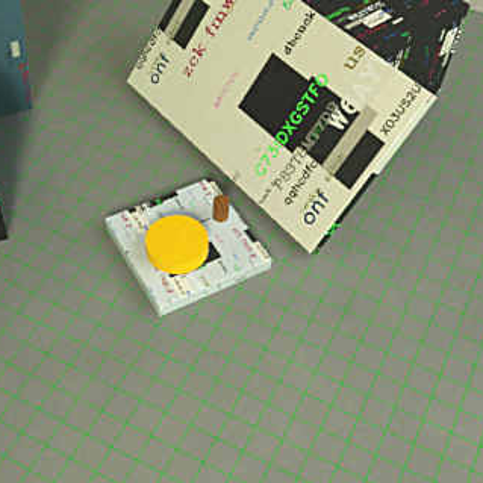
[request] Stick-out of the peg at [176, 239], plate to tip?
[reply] 8 mm
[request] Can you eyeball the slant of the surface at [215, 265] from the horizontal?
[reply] 0 deg
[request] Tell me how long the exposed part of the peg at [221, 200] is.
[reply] 13 mm
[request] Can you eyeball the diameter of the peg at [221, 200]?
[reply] 9 mm
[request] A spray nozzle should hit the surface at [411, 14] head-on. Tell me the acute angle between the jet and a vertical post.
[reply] 0 deg
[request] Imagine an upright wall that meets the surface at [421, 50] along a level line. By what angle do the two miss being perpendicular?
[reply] 90 deg
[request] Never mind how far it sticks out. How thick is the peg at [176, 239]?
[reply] 34 mm
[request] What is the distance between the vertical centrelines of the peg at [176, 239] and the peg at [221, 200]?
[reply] 34 mm
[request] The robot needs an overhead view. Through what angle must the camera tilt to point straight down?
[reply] 39 deg
